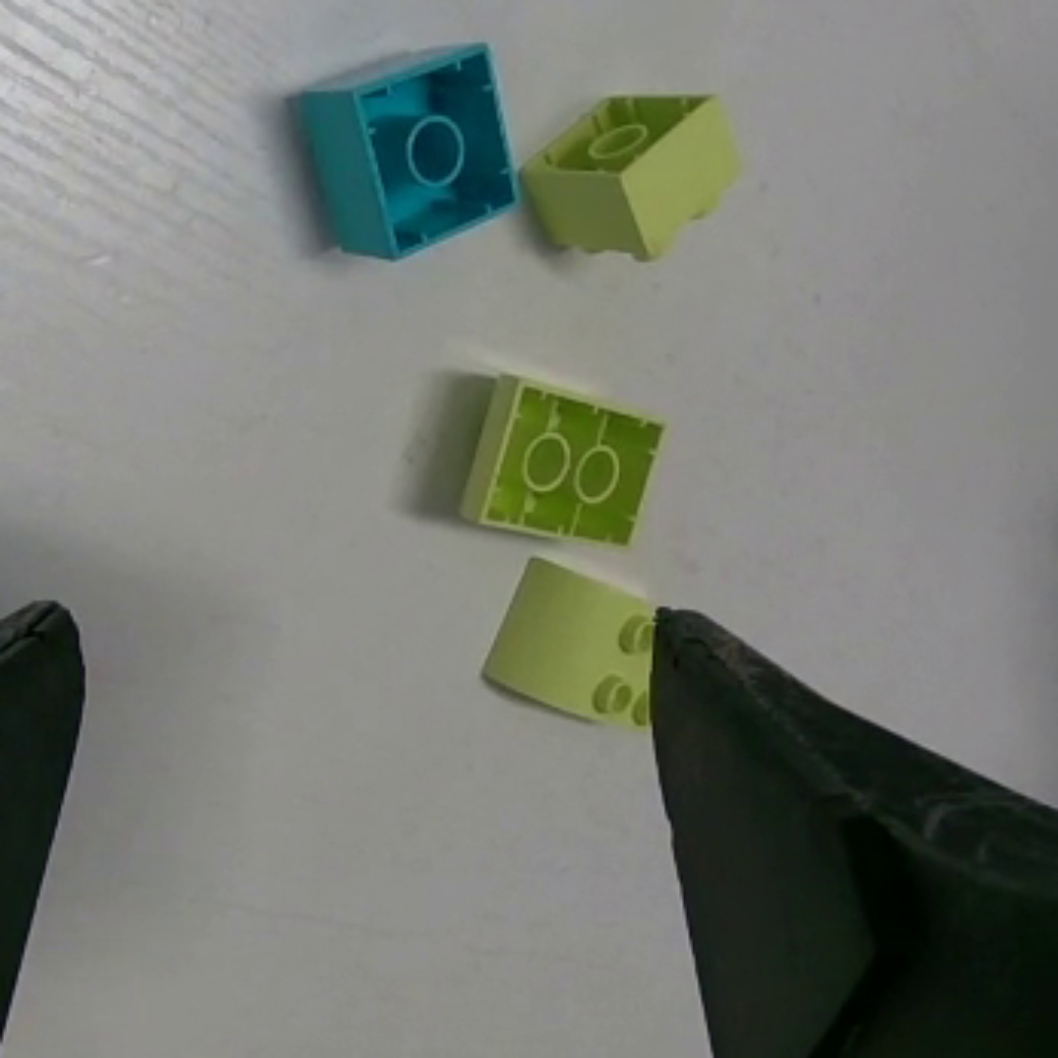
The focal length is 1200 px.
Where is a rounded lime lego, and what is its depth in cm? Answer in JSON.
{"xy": [571, 641], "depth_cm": 28.7}
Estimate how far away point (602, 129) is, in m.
0.269
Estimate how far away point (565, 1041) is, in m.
0.351
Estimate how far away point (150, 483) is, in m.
0.229
